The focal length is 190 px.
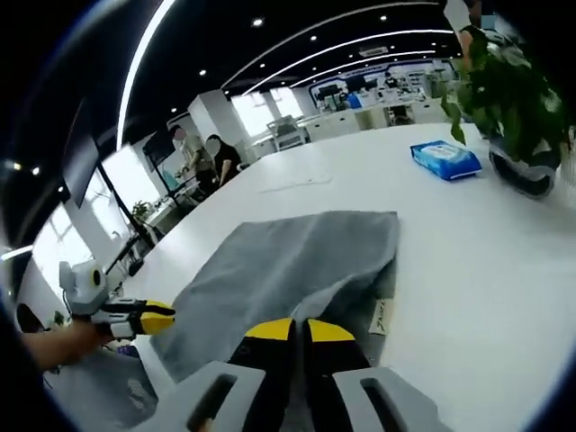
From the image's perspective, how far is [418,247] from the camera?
0.660 feet

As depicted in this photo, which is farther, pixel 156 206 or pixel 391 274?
pixel 156 206

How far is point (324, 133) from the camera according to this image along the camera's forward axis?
2.496 meters

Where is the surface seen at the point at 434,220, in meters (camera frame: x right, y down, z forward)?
(0.197, -0.013, 0.219)

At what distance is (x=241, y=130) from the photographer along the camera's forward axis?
13.841 feet

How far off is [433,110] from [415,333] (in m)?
2.747

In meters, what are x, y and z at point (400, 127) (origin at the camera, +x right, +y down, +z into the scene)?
(0.458, -0.446, 0.656)

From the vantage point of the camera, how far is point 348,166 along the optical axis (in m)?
0.483

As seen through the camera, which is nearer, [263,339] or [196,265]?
[263,339]

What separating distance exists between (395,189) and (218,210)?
0.576m

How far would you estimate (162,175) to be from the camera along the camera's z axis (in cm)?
156.7

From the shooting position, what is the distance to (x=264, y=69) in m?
3.729

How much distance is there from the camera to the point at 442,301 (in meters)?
0.136

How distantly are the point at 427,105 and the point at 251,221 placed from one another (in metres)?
2.665

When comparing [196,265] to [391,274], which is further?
[196,265]

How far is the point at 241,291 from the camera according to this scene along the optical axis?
255 millimetres

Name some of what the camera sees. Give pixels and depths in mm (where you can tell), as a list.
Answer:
- blue packet (447, 159): 263 mm
- small label (380, 317): 158 mm
- potted plant (514, 99)

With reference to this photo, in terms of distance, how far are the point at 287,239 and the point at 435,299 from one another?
235 millimetres
